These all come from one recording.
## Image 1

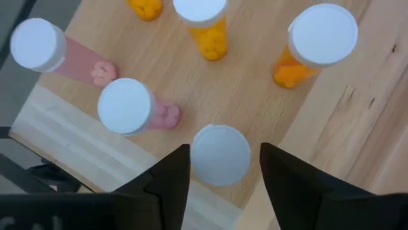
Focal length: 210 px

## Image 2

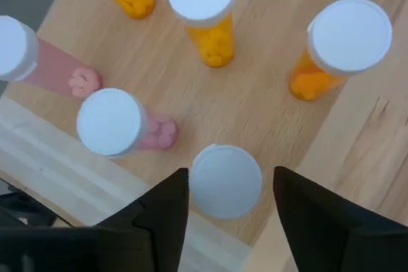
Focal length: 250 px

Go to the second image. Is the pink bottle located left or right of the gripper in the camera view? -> left
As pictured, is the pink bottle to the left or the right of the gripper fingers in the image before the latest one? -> left
